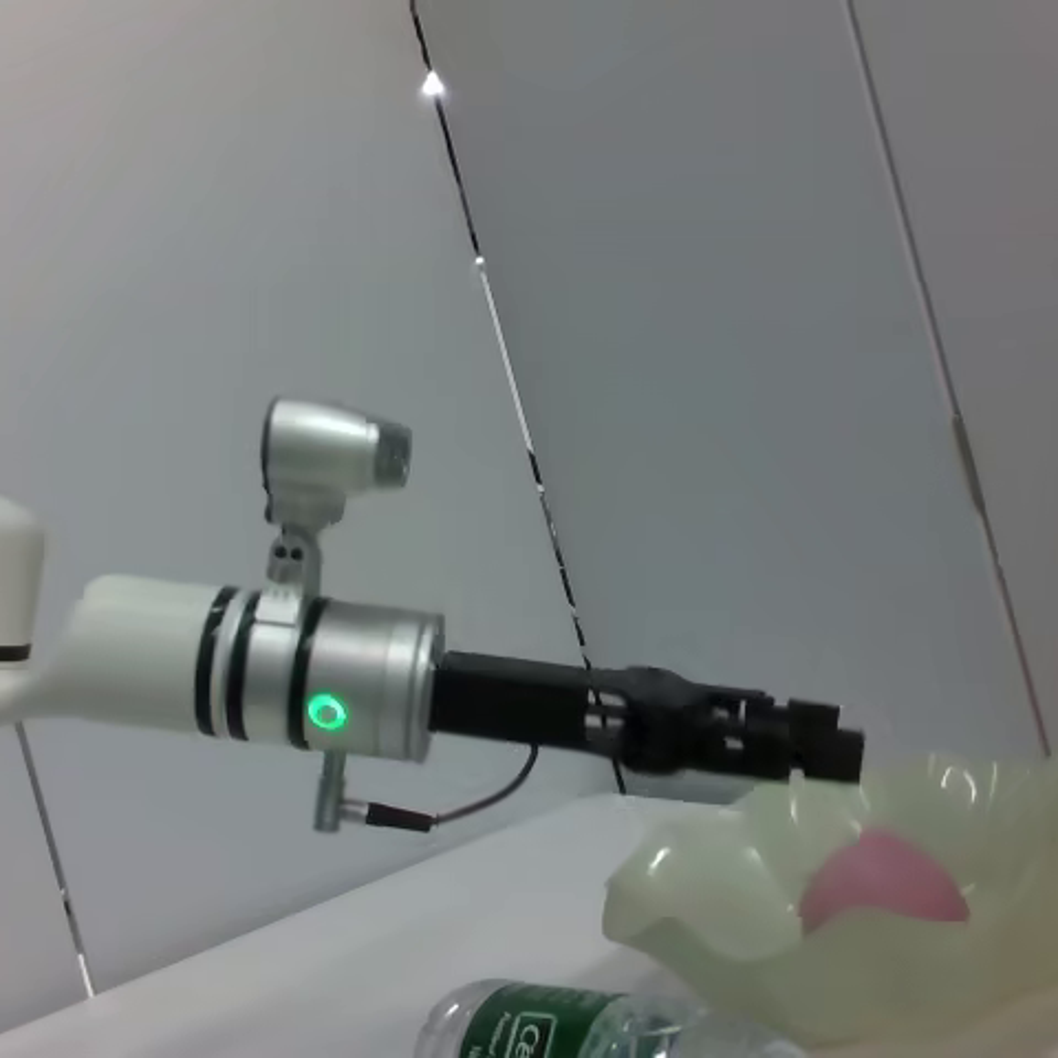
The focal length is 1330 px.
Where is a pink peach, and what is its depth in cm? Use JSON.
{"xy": [882, 884], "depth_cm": 52.4}
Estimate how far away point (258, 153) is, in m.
0.93
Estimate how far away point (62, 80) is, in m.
0.88
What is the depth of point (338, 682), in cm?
48.3
